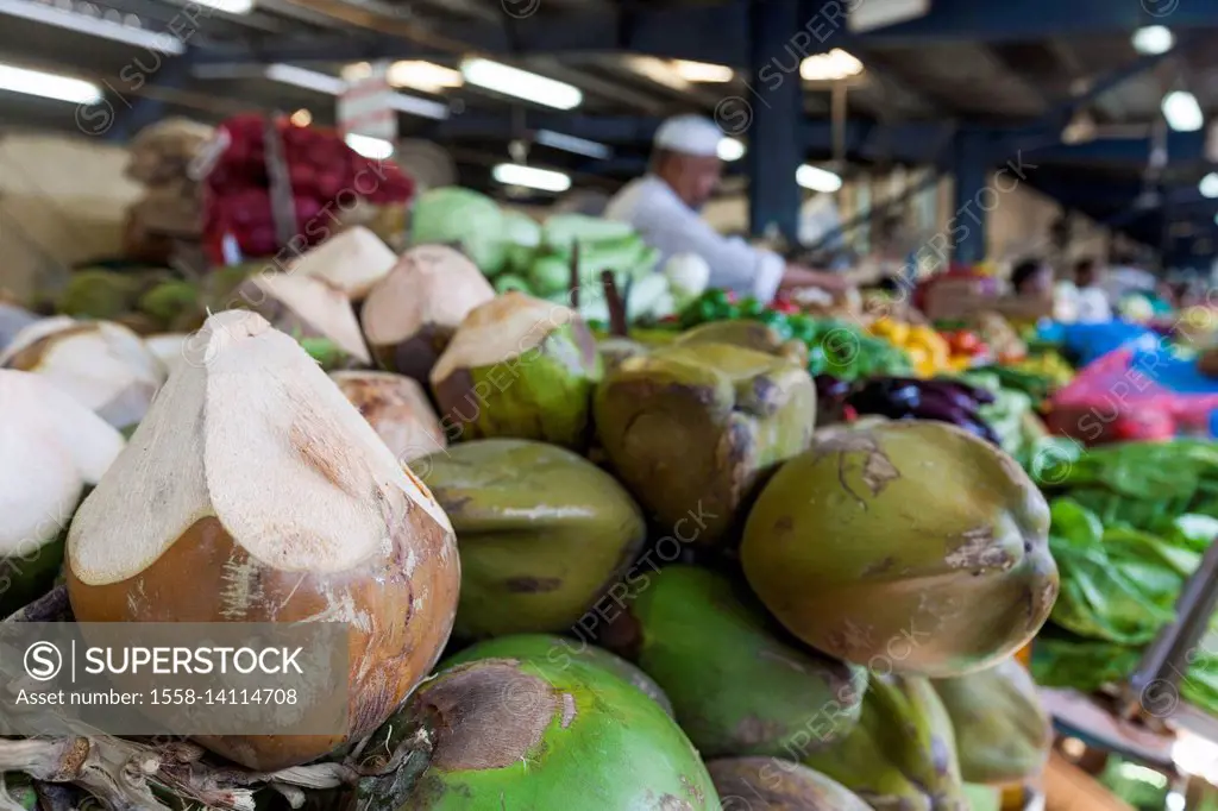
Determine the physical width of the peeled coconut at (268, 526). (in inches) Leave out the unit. 6
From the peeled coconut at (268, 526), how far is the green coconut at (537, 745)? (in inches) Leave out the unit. 6
